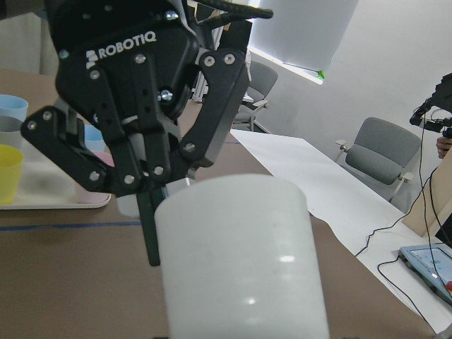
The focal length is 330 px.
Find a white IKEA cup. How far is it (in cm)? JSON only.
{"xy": [241, 273], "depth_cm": 11.1}
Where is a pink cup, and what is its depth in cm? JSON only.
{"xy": [85, 197], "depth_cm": 59.9}
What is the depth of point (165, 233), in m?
0.127
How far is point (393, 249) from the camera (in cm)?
104.7
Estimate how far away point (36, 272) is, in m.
0.451
